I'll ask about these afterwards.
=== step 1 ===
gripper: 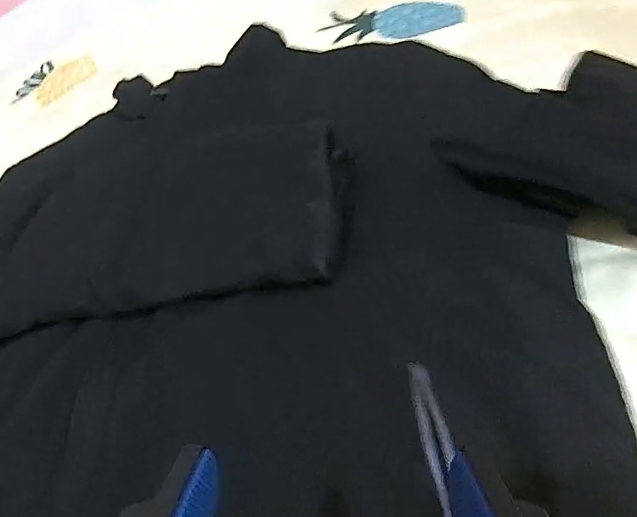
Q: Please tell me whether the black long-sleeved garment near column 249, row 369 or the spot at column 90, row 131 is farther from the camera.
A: Probably the spot at column 90, row 131.
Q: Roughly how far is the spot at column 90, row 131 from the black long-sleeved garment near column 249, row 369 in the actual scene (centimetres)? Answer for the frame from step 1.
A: Close to 35.2 cm.
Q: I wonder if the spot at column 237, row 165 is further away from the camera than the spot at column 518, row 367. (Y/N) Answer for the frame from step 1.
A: Y
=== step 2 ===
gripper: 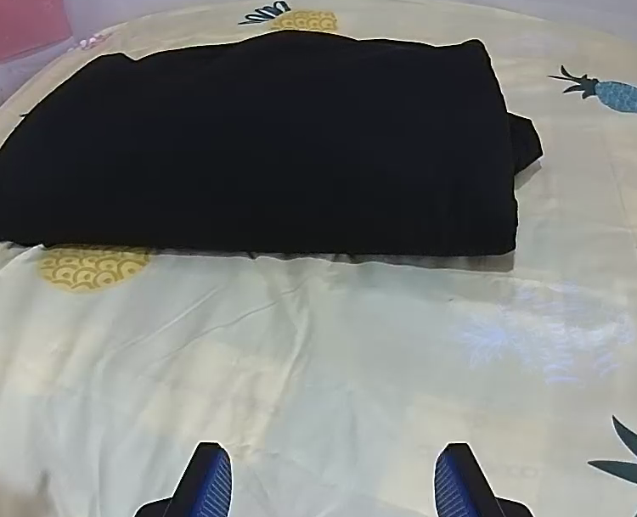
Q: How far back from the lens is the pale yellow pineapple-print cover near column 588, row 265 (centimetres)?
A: I'd say 38.5 cm.
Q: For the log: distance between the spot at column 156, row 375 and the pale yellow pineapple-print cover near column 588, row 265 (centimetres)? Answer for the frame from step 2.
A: Somewhere around 33.9 cm.
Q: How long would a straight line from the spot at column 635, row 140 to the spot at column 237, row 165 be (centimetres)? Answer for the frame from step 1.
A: 24.0 cm or so.
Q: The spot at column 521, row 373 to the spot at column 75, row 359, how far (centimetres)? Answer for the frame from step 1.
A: About 24.0 cm, straight-line.
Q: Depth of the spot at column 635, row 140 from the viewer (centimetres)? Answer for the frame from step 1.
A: I'd say 26.4 cm.
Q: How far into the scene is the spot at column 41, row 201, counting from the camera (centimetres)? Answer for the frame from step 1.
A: The camera is 35.3 cm from the spot at column 41, row 201.
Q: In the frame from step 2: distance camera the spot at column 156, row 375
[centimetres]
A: 33.4 cm.
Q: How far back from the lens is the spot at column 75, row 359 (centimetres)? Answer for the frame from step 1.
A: Somewhere near 28.0 cm.
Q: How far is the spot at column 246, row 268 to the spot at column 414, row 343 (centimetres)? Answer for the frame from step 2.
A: 14.6 cm
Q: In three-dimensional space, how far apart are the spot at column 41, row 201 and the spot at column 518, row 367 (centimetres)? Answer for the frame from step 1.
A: It comes to 33.9 cm.
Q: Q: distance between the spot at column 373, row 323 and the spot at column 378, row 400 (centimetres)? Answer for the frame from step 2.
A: It comes to 6.3 cm.
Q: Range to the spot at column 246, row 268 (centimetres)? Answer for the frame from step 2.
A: About 40.9 cm from the camera.
